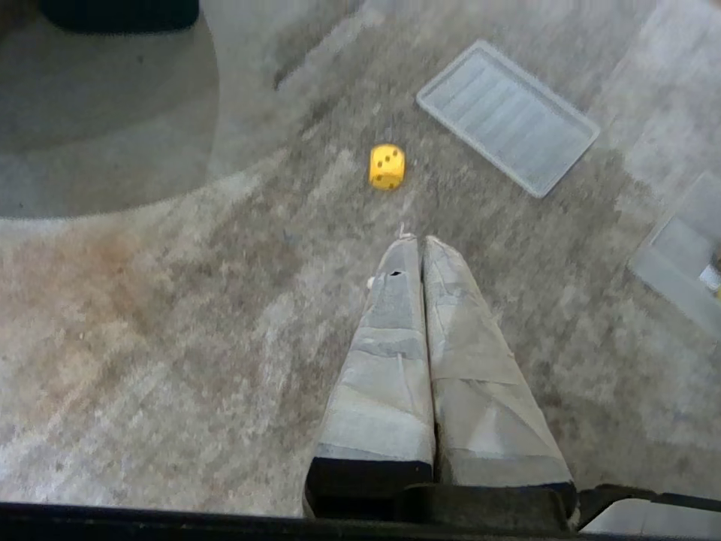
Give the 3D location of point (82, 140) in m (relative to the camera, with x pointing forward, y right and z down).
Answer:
(0.750, -0.426, -0.199)

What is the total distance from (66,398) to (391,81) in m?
0.676

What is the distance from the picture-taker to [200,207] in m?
0.722

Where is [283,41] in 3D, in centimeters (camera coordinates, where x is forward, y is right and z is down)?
(83.5, -13.2, -39.1)

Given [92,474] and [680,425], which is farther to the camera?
[680,425]

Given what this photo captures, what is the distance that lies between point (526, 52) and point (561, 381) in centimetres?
57.8

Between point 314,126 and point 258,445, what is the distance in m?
0.485

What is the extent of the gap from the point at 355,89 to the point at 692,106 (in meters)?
0.599

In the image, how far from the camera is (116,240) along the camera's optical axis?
69.8cm

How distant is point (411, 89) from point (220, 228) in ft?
1.287

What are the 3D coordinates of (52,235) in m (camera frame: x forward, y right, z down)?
(0.696, -0.438, -0.049)

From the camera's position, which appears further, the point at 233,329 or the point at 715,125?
the point at 715,125

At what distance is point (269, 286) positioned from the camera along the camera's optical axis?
686 millimetres

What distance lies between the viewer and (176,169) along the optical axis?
0.741 metres

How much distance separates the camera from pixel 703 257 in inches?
29.05

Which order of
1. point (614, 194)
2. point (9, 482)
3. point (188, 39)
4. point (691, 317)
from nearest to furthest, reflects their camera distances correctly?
1. point (9, 482)
2. point (691, 317)
3. point (614, 194)
4. point (188, 39)

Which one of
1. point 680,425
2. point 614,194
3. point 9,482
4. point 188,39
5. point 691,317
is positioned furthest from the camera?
point 188,39

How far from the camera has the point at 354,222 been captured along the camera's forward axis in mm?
728

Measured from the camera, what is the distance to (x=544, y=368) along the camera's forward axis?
667 mm

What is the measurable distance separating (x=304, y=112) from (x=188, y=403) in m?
0.477

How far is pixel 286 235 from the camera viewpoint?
714mm

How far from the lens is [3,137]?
0.745 meters

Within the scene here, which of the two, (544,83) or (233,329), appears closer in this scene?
(233,329)
